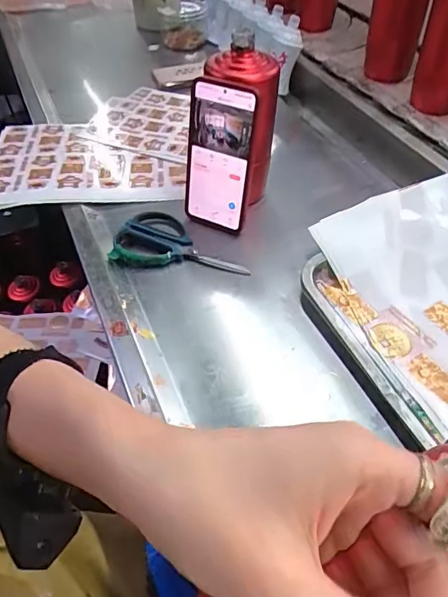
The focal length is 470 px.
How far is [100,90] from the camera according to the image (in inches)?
49.93

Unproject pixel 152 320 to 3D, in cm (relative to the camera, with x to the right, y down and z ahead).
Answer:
(-7.6, 2.4, 49.1)

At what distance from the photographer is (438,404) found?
423mm

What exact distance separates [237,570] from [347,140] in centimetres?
71.3

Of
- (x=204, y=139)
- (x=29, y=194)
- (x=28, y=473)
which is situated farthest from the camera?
(x=29, y=194)

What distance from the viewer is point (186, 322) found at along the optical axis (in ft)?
1.61

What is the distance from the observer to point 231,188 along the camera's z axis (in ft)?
1.80

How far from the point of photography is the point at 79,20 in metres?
1.12

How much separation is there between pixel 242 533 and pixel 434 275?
0.44 metres

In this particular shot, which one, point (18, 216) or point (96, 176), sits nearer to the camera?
point (96, 176)

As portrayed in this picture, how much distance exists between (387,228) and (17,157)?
0.51m

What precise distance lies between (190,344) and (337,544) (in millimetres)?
305

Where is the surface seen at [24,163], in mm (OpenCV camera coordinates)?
(-282, -190, 657)

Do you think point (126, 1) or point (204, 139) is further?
point (126, 1)

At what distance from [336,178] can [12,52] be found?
26.27 inches

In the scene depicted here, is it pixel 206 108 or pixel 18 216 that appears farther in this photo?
pixel 18 216

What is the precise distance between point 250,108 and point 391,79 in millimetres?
454

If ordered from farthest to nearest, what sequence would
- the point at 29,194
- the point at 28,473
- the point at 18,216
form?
1. the point at 18,216
2. the point at 29,194
3. the point at 28,473

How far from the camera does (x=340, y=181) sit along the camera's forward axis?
0.66m

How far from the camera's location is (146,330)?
478 millimetres

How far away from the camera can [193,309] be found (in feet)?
1.64

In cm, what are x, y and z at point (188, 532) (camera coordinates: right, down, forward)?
(-1.2, 7.9, 15.8)

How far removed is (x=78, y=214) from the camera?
0.61m
